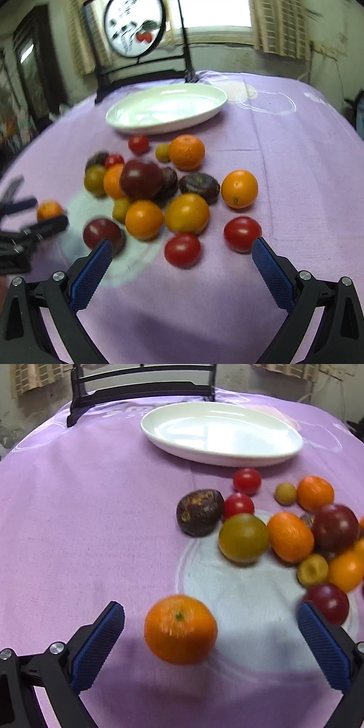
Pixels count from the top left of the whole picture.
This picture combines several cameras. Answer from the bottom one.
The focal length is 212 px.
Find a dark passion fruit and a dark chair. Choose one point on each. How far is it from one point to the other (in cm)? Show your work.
Dark passion fruit: at (200, 513), depth ~ 17.2 cm
Dark chair: at (145, 388), depth ~ 39.5 cm
Offset in the image plane ~ 38.9 cm
Depth offset = 39.5 - 17.2 = 22.3 cm
Straight-line distance = sqrt(offset in the image plane**2 + depth offset**2) = sqrt(38.9**2 + 22.3**2) = 44.8 cm
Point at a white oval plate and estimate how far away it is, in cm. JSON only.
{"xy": [224, 434], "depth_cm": 32.3}
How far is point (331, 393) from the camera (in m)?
0.875
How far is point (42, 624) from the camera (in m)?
0.117
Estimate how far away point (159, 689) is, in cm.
10.7
